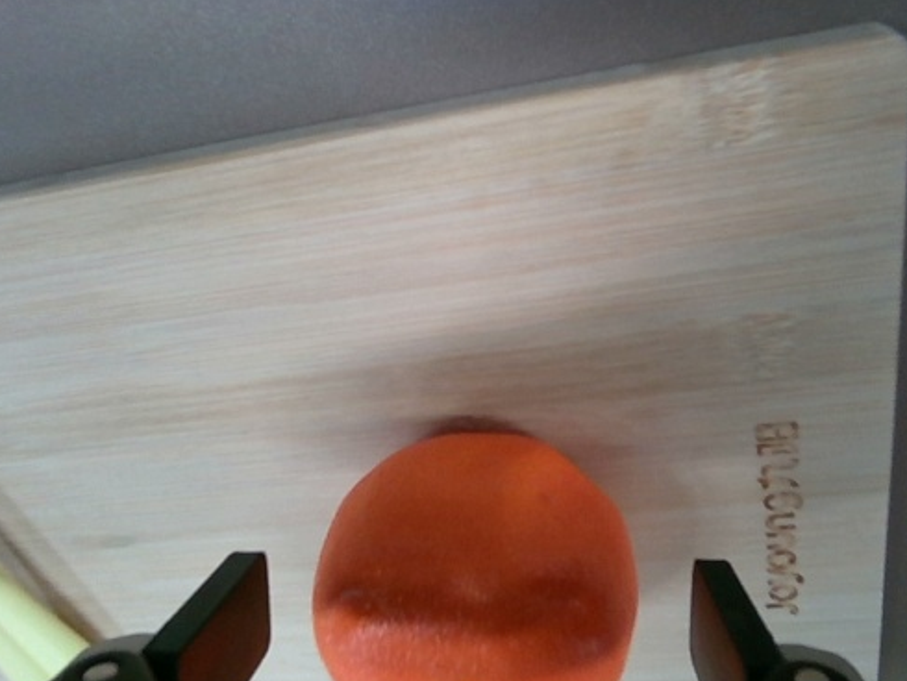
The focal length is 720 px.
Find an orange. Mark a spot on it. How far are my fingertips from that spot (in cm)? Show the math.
Where the fingertips would meet: at (480, 597), depth ≈ 16.4 cm
Orange: at (476, 589), depth ≈ 13.8 cm
Forward = object depth − fingertip depth = 13.8 − 16.4 = -2.6 cm
Right of the fingertips ≈ 0.1 cm
Down from the fingertips ≈ -1.1 cm
Distance = √(forward² + right² + down²) = √((-2.6)² + 0.1² + (-1.1)²) = 2.8 cm
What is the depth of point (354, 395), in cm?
18.2
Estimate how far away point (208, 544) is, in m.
0.216
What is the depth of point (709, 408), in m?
0.174
